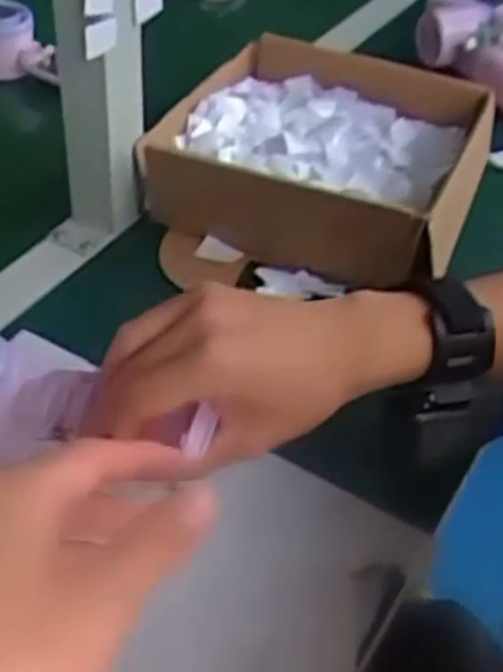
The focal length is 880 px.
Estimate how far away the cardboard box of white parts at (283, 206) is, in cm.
70.0
